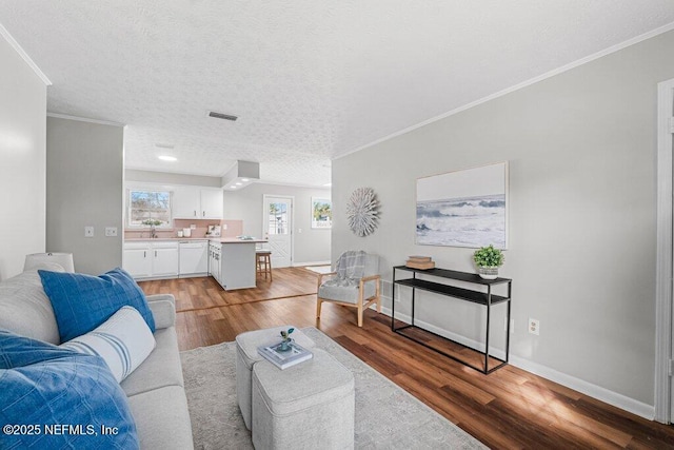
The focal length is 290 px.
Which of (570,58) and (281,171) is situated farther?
(281,171)

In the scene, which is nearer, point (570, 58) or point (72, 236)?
point (570, 58)

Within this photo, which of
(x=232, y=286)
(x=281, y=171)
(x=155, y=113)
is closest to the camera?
(x=155, y=113)

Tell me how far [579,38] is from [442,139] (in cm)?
139

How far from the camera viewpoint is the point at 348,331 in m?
3.32

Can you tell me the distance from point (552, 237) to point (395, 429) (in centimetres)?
189

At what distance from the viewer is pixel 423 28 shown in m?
1.82

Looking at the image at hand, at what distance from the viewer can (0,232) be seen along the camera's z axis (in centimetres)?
192

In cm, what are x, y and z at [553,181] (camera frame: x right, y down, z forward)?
(175, -35, 231)

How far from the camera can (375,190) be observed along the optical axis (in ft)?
13.8

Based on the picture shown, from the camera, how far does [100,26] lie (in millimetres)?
1833

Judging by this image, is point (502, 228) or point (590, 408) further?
point (502, 228)

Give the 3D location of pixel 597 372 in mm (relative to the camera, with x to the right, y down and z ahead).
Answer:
(1897, 1073, 2076)

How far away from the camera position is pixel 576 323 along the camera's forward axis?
2184 millimetres

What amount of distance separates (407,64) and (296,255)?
681cm

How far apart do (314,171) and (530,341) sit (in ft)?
16.6

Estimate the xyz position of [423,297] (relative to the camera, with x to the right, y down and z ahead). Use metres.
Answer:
(1.03, 0.86, 3.38)

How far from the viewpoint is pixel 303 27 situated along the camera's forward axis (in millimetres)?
1822

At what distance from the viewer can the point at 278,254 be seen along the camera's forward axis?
8.18m

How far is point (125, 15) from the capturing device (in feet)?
5.66

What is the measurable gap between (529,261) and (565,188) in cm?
66

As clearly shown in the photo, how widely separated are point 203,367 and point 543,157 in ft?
11.1

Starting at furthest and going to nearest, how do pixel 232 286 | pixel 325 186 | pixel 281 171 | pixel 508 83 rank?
pixel 325 186 > pixel 281 171 > pixel 232 286 > pixel 508 83
